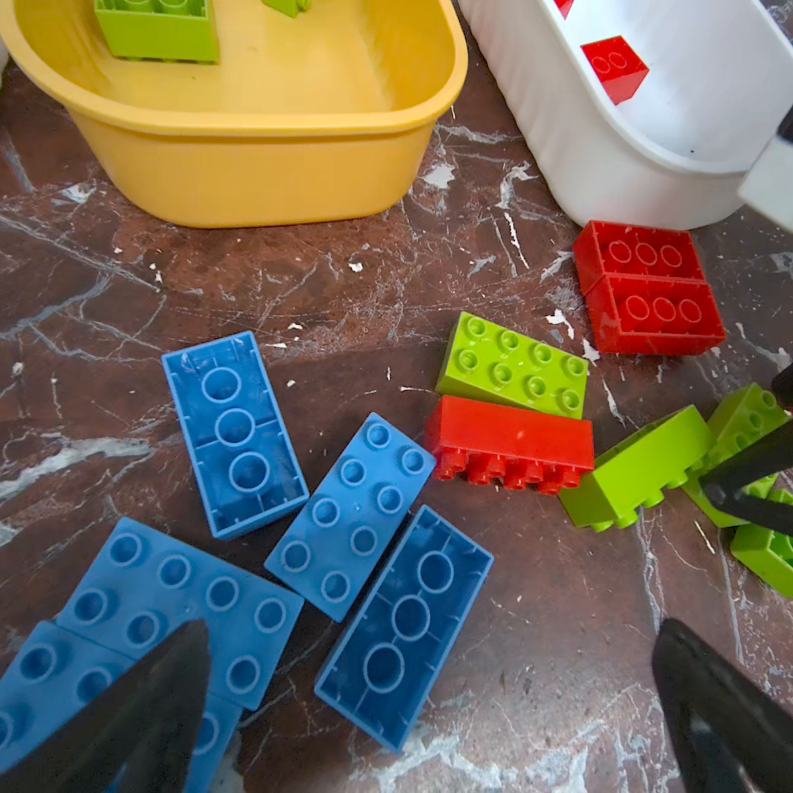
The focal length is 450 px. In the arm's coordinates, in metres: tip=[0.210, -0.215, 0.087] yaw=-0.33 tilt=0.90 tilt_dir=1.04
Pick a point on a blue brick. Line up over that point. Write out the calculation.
Blue brick: pixel (390, 653)
Spot straight below the gripper: (380, 634)
Gap right in the image ≈ 0.004 m
Gap up in the image ≈ -0.005 m
Image right, in the arm's axes = (cos(yaw), sin(yaw)) = (cos(-0.33), sin(-0.33)) = (0.946, -0.324)
Image up, in the arm's axes = (-sin(yaw), cos(yaw)) = (0.324, 0.946)
Move = gap right · image right + gap up · image up = 0.004 · (0.946, -0.324) + (-0.005) · (0.324, 0.946) = (0.002, -0.006) m
Goal = tip + move = (0.210, -0.215) + (0.002, -0.006) = (0.212, -0.221) m
Length of the move = √(0.002² + (-0.006)²) = 0.006 m
Lined up before moving (within 0.02 m)? 0.006 < 0.02, so yes
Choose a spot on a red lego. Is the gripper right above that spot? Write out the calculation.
Red lego: pixel (522, 447)
Spot straight below the gripper: (380, 634)
Gap right in the image ≈ 0.050 m
Gap up in the image ≈ 0.060 m
Image right, in the arm's axes = (cos(yaw), sin(yaw)) = (cos(-0.33), sin(-0.33)) = (0.946, -0.324)
Image up, in the arm's axes = (-sin(yaw), cos(yaw)) = (0.324, 0.946)
Move = gap right · image right + gap up · image up = 0.050 · (0.946, -0.324) + 0.060 · (0.324, 0.946) = (0.067, 0.041) m
Goal = tip + move = (0.210, -0.215) + (0.067, 0.041) = (0.277, -0.174) m
Length of the move = √(0.067² + 0.041²) = 0.079 m
Lined up (within 0.02 m)? 0.079 ≥ 0.02, so no
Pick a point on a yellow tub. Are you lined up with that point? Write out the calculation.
Yellow tub: pixel (289, 133)
Spot straight below the gripper: (380, 634)
Gap right in the image ≈ -0.045 m
Gap up in the image ≈ 0.148 m
Image right, in the arm's axes = (cos(yaw), sin(yaw)) = (cos(-0.33), sin(-0.33)) = (0.946, -0.324)
Image up, in the arm's axes = (-sin(yaw), cos(yaw)) = (0.324, 0.946)
Move = gap right · image right + gap up · image up = -0.045 · (0.946, -0.324) + 0.148 · (0.324, 0.946) = (0.005, 0.155) m
Goal = tip + move = (0.210, -0.215) + (0.005, 0.155) = (0.215, -0.060) m
Length of the move = √(0.005² + 0.155²) = 0.155 m
Lined up (within 0.02 m)? 0.155 ≥ 0.02, so no
